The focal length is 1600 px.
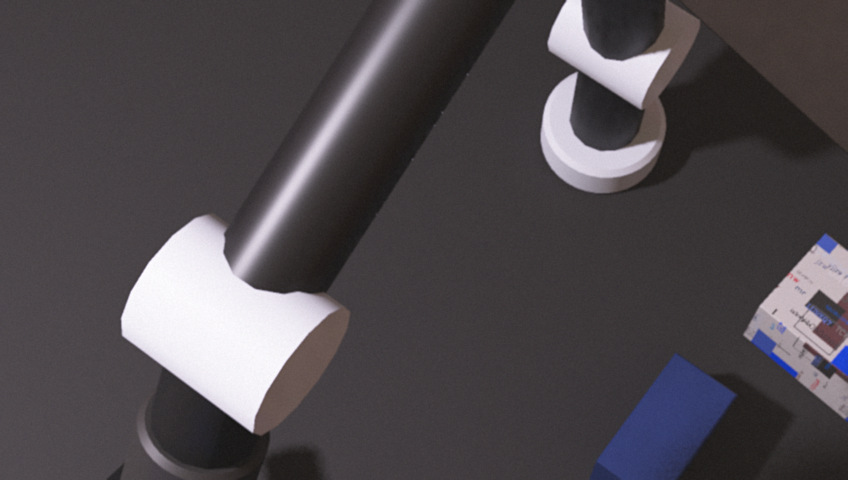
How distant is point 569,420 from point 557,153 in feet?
0.60

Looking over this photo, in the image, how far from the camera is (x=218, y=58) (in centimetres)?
116.8

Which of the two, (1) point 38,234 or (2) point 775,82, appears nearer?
(1) point 38,234

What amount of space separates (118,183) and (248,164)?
9.3 cm

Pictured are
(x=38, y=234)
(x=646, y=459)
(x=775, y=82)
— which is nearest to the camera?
(x=646, y=459)

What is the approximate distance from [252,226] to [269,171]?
2.4 centimetres

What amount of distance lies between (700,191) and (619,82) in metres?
0.17

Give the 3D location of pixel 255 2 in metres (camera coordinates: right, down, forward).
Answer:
(-0.125, -0.176, 1.186)

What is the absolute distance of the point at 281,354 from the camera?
0.63m

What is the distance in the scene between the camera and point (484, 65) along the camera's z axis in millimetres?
1165

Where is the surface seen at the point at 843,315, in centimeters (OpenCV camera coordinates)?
(27.0, 4.9, 102.8)

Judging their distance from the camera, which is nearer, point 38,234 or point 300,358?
point 300,358

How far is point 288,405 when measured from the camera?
67.8 centimetres

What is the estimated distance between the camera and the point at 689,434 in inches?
39.49

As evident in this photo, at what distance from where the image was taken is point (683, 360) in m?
1.02

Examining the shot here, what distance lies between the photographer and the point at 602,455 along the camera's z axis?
99.8cm

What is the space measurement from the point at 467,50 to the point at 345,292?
47.8 centimetres

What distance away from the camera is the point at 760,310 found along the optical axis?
1035mm

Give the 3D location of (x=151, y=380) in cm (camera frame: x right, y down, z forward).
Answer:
(-18.4, 9.5, 107.8)

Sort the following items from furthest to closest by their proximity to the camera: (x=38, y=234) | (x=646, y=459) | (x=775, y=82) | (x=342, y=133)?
1. (x=775, y=82)
2. (x=38, y=234)
3. (x=646, y=459)
4. (x=342, y=133)

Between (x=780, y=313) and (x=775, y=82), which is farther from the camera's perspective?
(x=775, y=82)

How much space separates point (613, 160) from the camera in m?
1.10

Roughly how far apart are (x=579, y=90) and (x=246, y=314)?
464 mm
